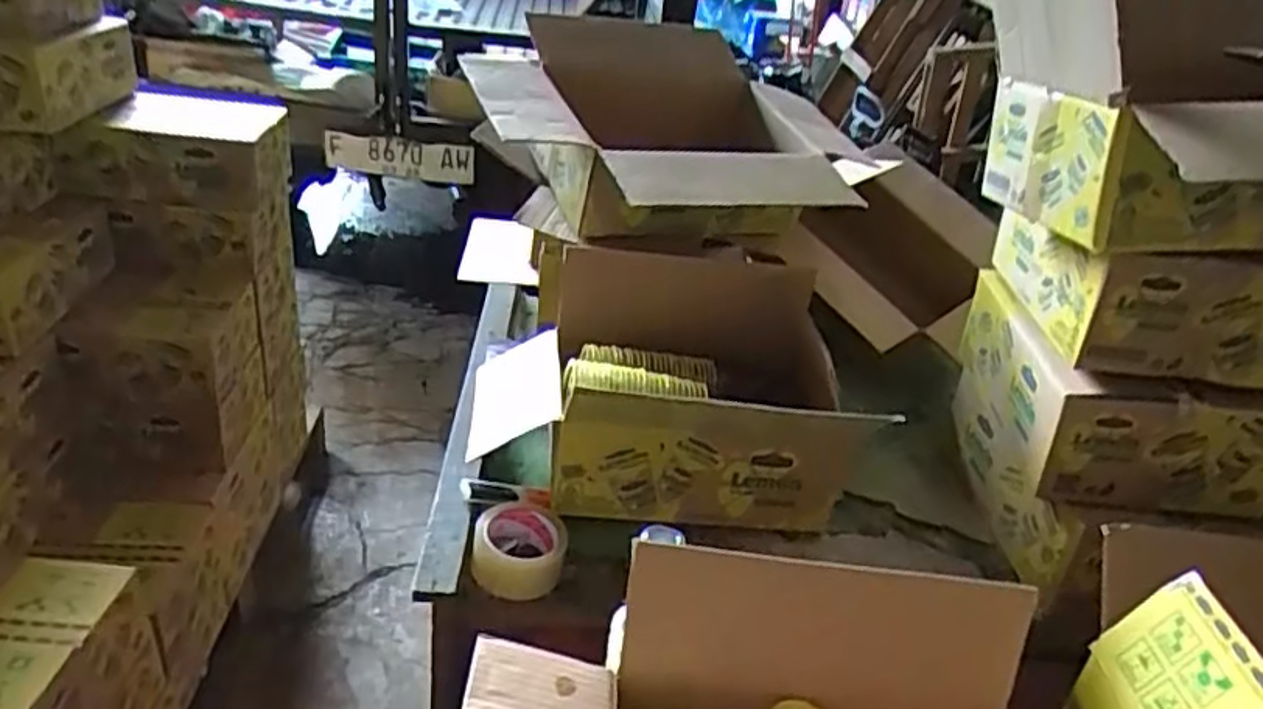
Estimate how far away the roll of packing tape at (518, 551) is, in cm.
93.8
